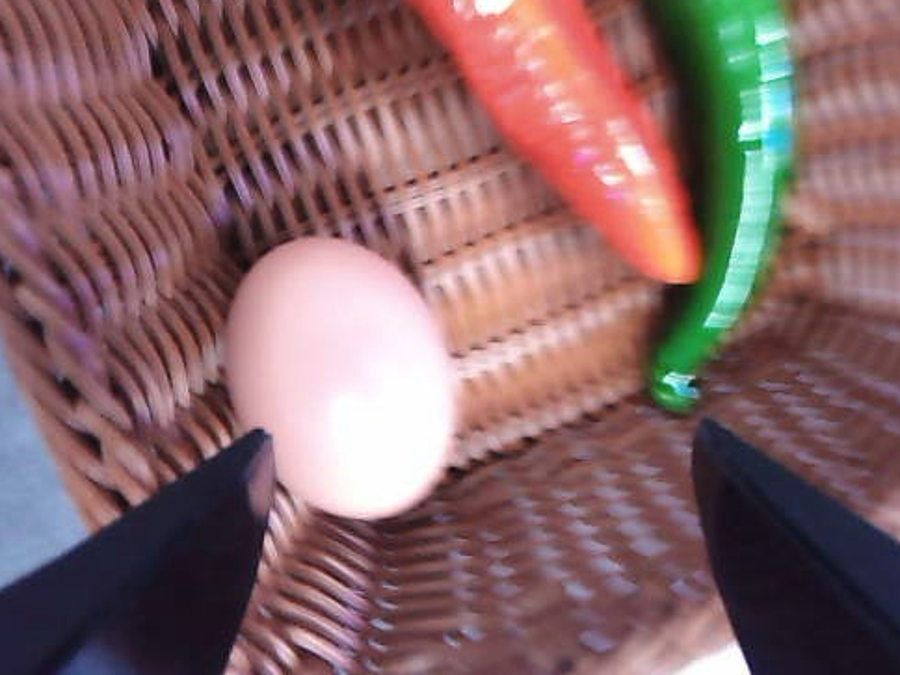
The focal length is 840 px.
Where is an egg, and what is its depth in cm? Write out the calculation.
Position in the image: (339, 374)
Edge pixels: (259, 261), (427, 493)
Size in pixels = √((427 − 259)² + (493 − 261)²) = 286 px
Real size ≈ 5.7 cm
Depth = focal length × real size ÷ size in pixels = 840 × 5.7 ÷ 286 = 16.7 cm
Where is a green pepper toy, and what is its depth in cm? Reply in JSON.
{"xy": [724, 95], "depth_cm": 18.6}
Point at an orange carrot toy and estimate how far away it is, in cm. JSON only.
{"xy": [510, 39], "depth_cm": 17.2}
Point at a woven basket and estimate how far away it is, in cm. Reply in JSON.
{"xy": [101, 132], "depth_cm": 16.2}
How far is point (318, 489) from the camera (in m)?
0.16
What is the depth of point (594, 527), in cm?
18.0
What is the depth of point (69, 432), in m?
0.14
